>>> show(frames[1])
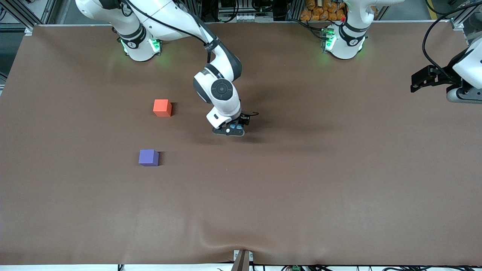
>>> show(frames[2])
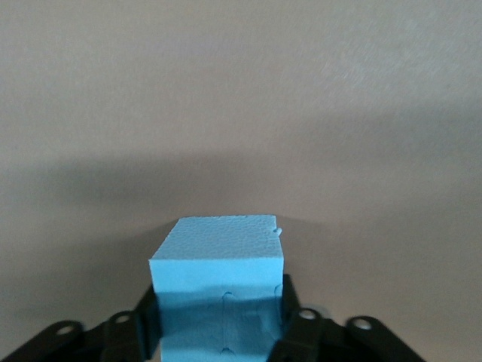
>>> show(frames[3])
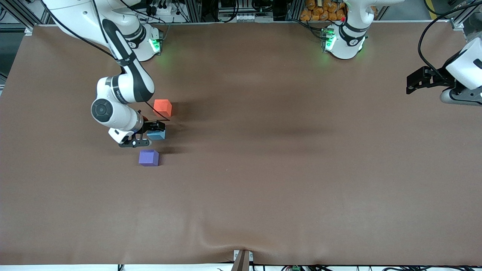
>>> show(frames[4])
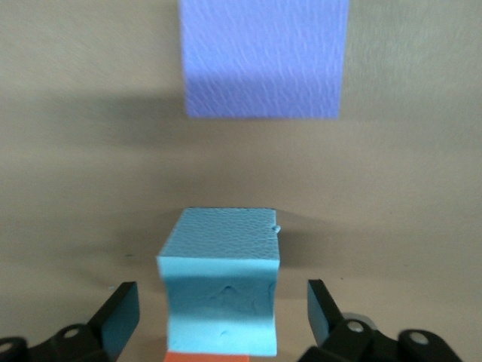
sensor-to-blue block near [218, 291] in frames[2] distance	5 in
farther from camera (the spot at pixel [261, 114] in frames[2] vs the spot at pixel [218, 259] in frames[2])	the spot at pixel [261, 114] in frames[2]
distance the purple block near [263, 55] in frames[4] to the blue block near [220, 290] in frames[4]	4 in
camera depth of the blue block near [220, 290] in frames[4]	6 in
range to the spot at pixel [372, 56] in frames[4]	6 in
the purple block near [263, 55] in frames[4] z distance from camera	5 in
